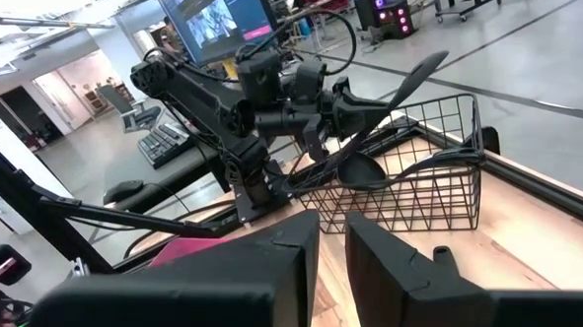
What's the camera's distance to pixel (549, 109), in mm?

1993 mm

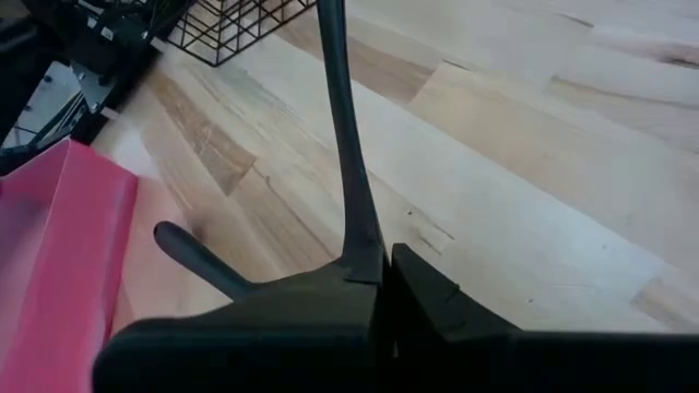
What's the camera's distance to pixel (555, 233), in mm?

162 mm

